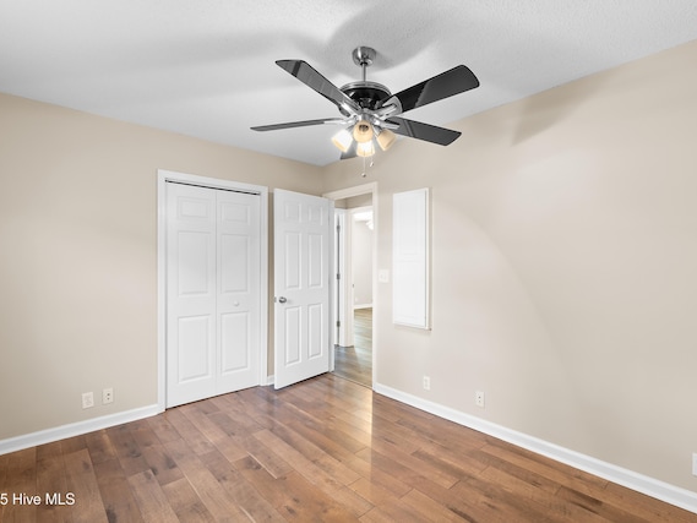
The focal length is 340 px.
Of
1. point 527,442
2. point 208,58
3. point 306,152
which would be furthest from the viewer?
point 306,152

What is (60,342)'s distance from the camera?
2.63 m

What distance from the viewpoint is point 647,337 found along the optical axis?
195cm

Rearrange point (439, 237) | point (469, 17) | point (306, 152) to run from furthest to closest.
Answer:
point (306, 152) > point (439, 237) > point (469, 17)

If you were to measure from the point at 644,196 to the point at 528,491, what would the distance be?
1.87 m

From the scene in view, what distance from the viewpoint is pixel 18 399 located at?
248 cm

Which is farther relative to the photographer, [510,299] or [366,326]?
[366,326]

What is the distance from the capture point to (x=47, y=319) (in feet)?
8.47

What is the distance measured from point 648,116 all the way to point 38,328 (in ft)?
14.1

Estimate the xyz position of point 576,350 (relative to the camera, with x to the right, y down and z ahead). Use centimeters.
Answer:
(151, 59, 221)

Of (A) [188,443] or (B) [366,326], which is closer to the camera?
(A) [188,443]

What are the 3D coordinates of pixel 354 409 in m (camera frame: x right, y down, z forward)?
(0.06, 1.35, 3.09)

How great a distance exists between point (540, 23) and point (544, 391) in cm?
225

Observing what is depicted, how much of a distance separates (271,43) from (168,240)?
2050 millimetres

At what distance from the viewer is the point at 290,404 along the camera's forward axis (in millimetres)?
3206

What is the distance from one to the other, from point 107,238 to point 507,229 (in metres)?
3.22

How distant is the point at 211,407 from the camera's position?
10.4 ft

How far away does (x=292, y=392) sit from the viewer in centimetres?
351

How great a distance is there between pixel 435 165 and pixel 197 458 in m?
2.94

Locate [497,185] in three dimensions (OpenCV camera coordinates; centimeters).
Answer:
(116, -59, 260)

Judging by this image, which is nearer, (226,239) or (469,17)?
(469,17)

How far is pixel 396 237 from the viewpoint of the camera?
330cm

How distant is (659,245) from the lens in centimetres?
190
